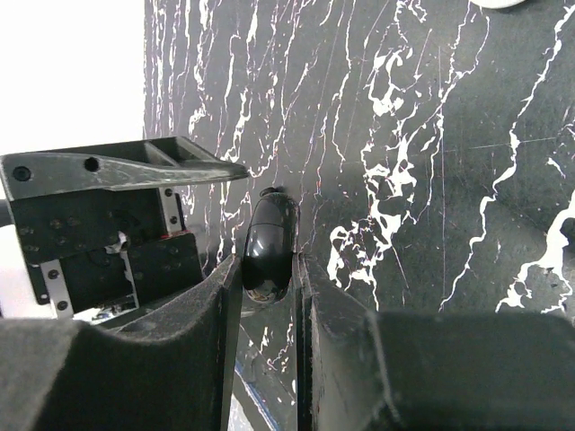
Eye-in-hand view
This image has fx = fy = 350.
Question: does pixel (x=70, y=271) exceed 20 inches in distance from the camera
Answer: No

Question: does pixel (x=325, y=254) exceed 17 inches in distance from the camera
Answer: No

Question: does pixel (x=468, y=228) exceed 12 inches in distance from the camera
Answer: No

Question: does pixel (x=317, y=237) exceed 7 inches in distance from the camera
Answer: Yes

Question: does pixel (x=438, y=172) exceed 14 inches in distance from the camera
Answer: No

Question: does pixel (x=499, y=119) exceed 3.6 inches in distance from the camera
Answer: Yes

